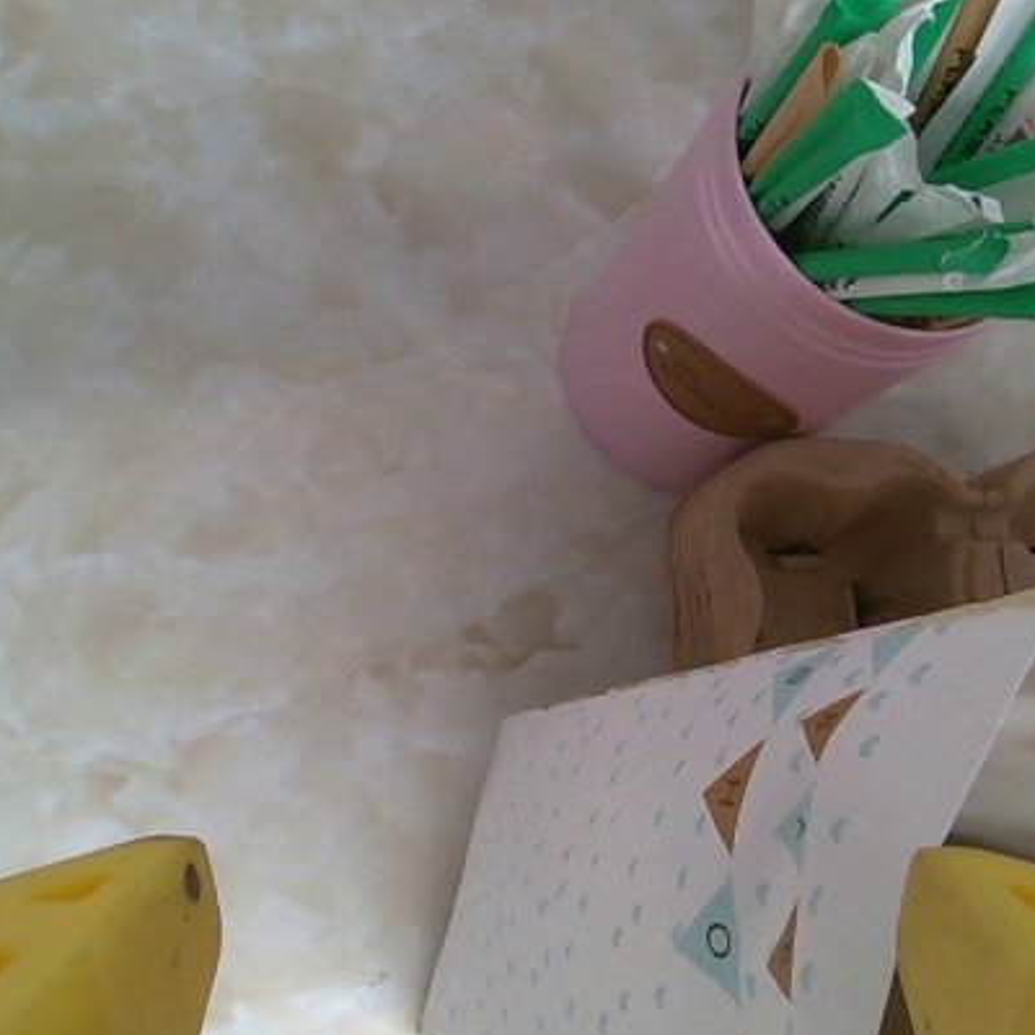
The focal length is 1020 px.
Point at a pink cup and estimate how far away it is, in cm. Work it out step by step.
Position in the image: (705, 350)
Endpoints: (631, 231), (825, 425)
Size in the image = sqrt((825 - 631)^2 + (425 - 231)^2) = 274 px
Physical size ≈ 9.0 cm
Depth = focal length * physical size / size in the image = 1020 * 9.0 / 274 = 33.5 cm
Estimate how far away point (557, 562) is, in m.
0.39
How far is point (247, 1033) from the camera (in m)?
0.32
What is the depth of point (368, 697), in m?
0.36
